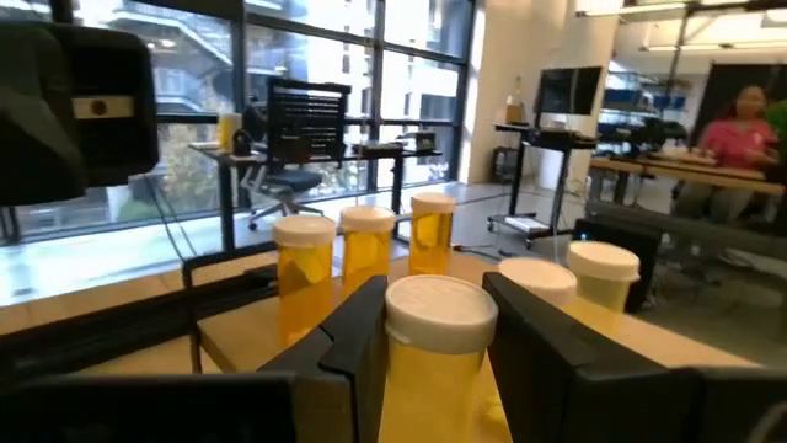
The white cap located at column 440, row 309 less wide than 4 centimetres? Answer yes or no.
yes

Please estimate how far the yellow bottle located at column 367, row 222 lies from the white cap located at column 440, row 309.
10.1 centimetres

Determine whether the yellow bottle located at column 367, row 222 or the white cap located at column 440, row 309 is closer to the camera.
the white cap

